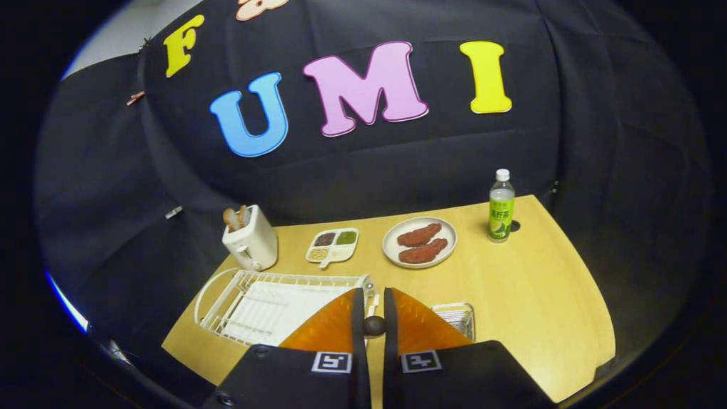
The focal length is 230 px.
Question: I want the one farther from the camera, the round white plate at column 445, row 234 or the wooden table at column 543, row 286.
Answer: The round white plate is more distant.

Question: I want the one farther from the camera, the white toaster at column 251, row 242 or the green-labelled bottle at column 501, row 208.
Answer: The white toaster is more distant.

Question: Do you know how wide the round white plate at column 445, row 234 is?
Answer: Just about 20.2cm.

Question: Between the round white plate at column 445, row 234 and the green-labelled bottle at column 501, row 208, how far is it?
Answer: About 18.4cm.

